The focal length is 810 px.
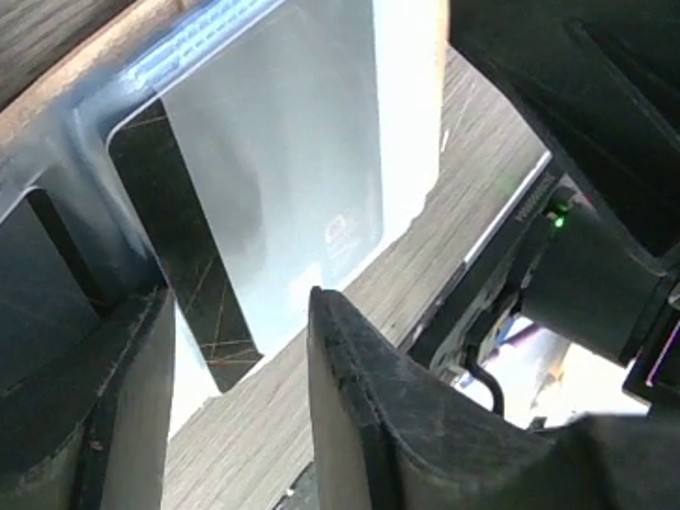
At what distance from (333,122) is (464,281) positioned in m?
0.208

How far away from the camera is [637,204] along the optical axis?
0.182 meters

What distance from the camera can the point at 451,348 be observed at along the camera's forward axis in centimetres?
35.7

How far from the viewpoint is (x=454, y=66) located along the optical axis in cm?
23.2

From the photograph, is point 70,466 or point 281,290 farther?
point 281,290

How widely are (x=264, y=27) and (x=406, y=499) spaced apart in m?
0.090

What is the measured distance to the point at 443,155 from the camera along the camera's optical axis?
0.861 ft

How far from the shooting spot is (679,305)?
6.65 inches

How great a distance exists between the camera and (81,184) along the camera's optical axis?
11.3 centimetres

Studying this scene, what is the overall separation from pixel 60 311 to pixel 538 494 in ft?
0.315

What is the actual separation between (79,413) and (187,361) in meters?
0.073

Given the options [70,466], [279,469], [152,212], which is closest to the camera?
[70,466]

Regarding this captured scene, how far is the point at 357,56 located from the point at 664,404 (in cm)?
26.2

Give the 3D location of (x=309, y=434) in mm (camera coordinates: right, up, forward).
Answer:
(-11, -60, 277)

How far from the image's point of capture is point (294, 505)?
0.985 ft

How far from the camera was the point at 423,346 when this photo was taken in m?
0.340

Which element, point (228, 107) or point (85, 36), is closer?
point (85, 36)

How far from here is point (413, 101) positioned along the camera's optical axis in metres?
0.184

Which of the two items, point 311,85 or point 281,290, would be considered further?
point 281,290

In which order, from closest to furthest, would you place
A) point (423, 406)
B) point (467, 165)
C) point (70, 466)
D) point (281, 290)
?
point (70, 466) < point (423, 406) < point (281, 290) < point (467, 165)

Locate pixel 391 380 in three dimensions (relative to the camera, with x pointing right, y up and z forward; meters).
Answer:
(0.006, -0.015, 0.098)

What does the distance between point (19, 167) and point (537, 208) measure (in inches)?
12.30

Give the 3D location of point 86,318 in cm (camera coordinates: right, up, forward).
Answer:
(-4.1, -1.0, 12.8)
